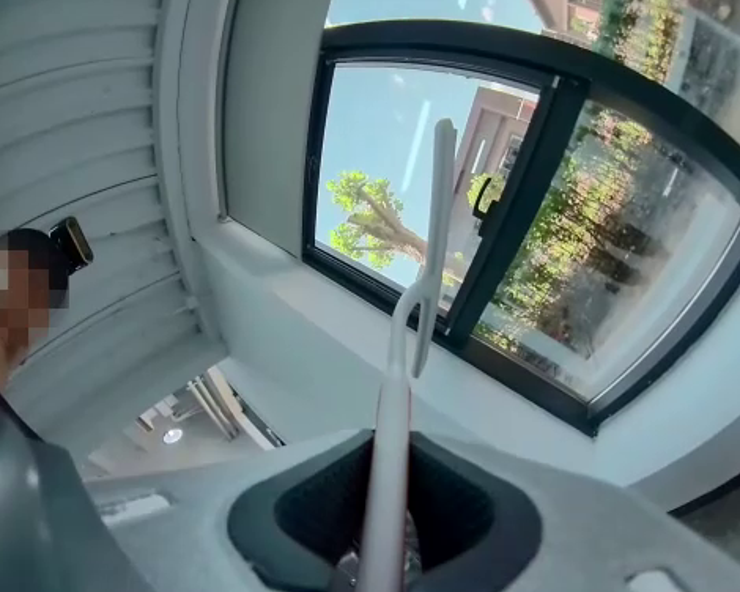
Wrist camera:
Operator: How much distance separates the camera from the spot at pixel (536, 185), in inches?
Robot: ~18.7 in
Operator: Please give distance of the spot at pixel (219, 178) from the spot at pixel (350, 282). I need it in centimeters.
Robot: ~100.8 cm
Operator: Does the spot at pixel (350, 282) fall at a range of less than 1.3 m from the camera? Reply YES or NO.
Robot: YES
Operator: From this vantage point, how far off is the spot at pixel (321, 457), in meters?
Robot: ~0.070 m
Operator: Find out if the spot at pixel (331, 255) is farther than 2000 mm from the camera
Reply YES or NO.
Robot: NO
